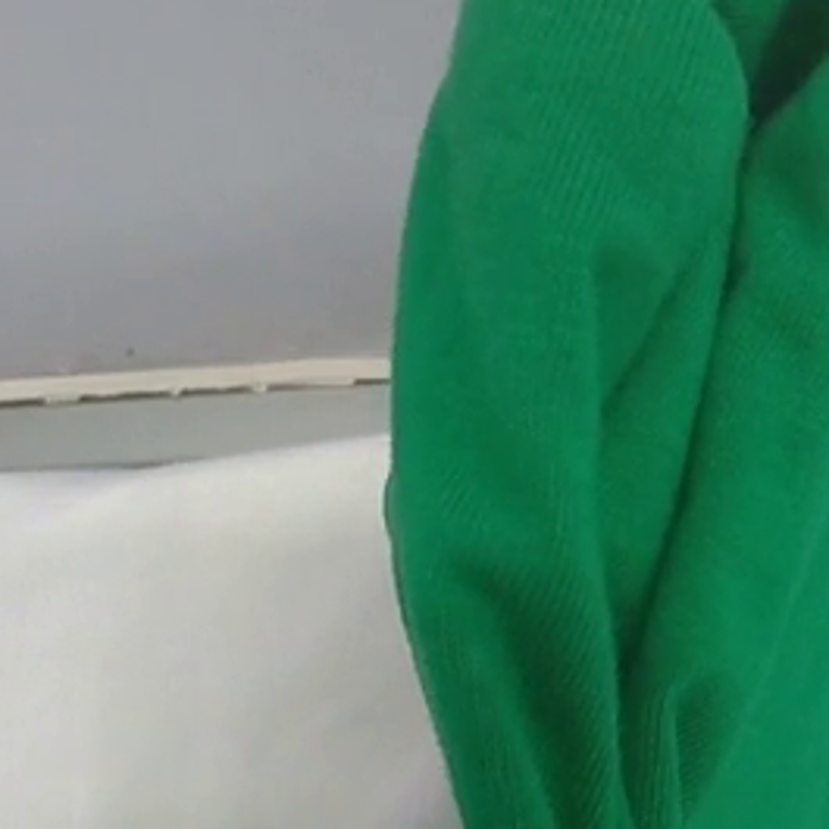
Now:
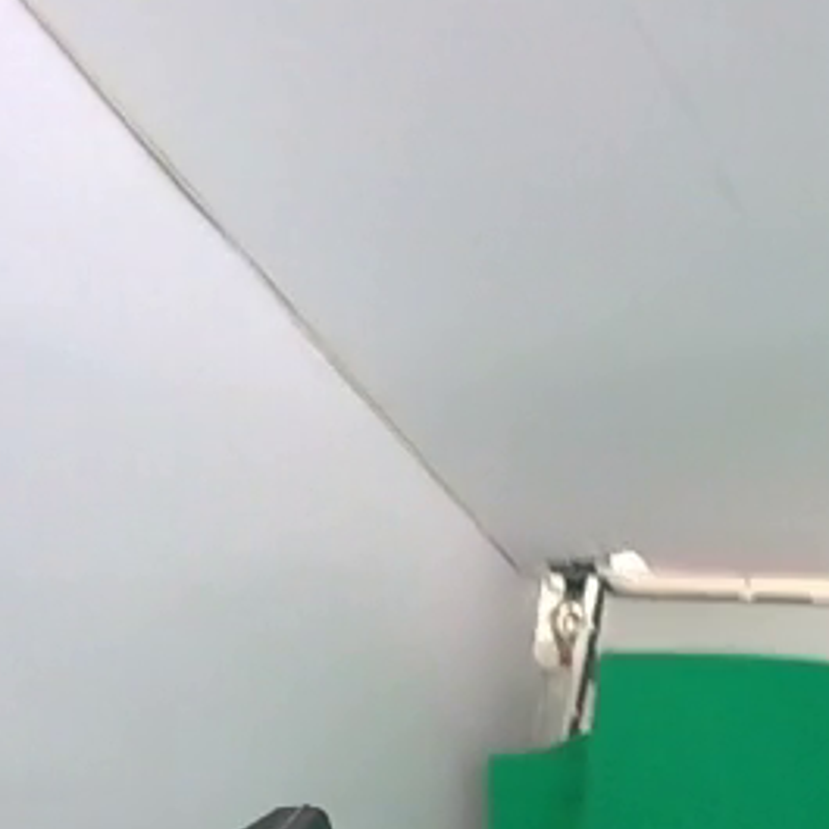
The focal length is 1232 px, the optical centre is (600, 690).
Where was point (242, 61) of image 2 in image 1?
out of view
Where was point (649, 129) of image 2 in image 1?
out of view
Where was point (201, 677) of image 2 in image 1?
out of view
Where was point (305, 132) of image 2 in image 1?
out of view
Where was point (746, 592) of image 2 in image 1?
out of view
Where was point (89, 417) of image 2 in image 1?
out of view
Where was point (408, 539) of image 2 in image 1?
out of view
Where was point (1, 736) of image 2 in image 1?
out of view
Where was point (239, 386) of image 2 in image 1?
out of view
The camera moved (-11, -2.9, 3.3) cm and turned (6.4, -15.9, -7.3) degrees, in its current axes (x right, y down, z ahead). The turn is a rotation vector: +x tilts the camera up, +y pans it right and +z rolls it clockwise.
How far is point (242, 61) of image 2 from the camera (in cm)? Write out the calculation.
Same point in image 1: out of view, so can't triangulate
Estimated depth ≈ 19.6 cm
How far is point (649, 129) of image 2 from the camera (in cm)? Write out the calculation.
Same point in image 1: out of view, so can't triangulate
Estimated depth ≈ 19.8 cm
